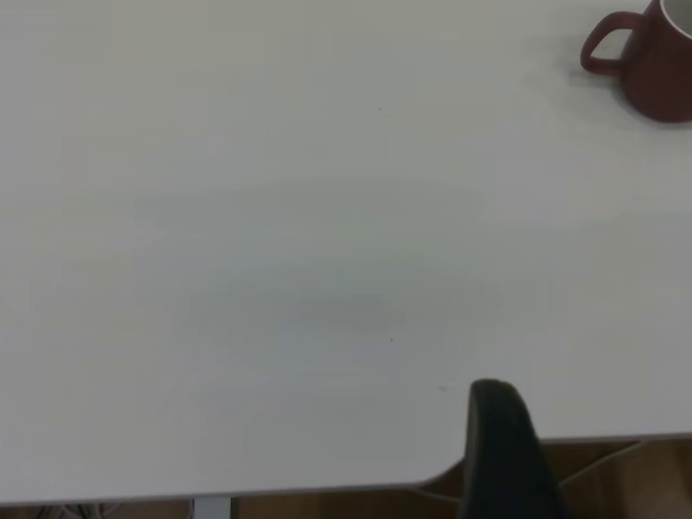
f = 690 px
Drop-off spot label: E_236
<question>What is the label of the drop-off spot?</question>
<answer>E_236</answer>
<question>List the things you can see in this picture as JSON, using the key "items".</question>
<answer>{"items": ["white table", "dark red mug", "dark gripper finger", "cables", "brown floor"]}</answer>
<question>Please tell me the depth of the spot at pixel (680, 104) as seen from the camera. A rough figure will do. Don't use digits.</question>
<answer>Five hundred forty millimetres.</answer>
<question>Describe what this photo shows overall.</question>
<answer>A mostly bare white tabletop fills the view, with a dark red mug partly cut off at the top right corner. A dark gripper finger reaches in from the bottom edge. Past the table's near edge, a brown floor and some cables can be seen.</answer>
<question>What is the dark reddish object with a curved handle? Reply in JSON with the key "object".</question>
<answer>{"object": "mug"}</answer>
<question>Let me know the depth of the red cup at pixel (668, 63). A rough figure will do. Don't use digits.</question>
<answer>Five hundred fourteen millimetres.</answer>
